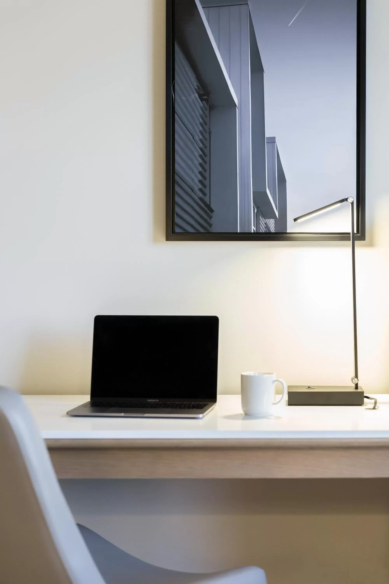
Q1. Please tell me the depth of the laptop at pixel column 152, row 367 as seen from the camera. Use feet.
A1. I'd say 6.3 ft.

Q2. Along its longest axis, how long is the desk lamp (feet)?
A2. My estimate is 1.6 ft.

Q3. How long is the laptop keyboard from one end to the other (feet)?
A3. It's 0.9 ft long.

